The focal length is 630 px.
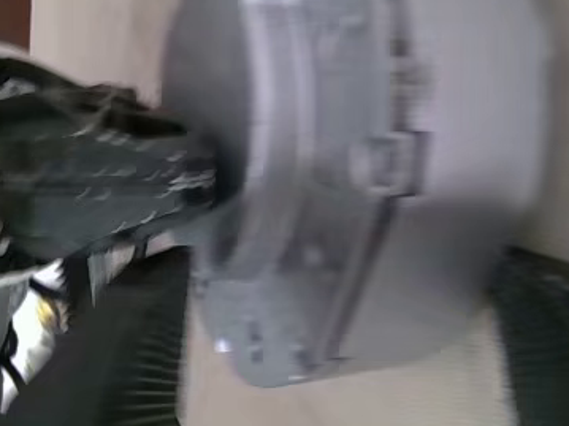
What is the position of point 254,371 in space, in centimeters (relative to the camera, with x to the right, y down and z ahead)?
(-0.5, 2.9, 11.4)

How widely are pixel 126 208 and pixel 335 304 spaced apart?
0.043 metres

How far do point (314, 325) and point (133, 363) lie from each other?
3.5 centimetres

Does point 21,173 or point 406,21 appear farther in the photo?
point 21,173

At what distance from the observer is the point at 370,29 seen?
0.081 m

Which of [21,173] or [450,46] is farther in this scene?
[21,173]

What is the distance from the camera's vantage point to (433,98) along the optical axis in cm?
8.0

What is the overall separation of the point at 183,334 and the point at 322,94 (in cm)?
4.0

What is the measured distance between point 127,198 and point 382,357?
52mm

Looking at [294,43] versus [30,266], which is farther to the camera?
[30,266]

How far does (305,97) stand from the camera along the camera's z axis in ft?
0.311

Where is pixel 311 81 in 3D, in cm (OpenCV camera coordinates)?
(0.4, -2.0, 9.3)

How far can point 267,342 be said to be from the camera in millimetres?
109

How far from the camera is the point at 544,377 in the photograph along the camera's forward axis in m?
0.076

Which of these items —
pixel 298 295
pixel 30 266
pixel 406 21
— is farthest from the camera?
pixel 30 266

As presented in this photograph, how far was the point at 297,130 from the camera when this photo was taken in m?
0.096

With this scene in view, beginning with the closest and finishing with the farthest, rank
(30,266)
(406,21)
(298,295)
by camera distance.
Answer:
(406,21), (298,295), (30,266)

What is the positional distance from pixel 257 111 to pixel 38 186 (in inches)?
1.66

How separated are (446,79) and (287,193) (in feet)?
0.100

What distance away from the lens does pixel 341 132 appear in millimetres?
88

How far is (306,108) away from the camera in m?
0.095

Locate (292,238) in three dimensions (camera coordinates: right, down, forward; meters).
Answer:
(0.001, 0.004, 0.101)

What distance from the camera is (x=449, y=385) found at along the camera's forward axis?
4.44 inches
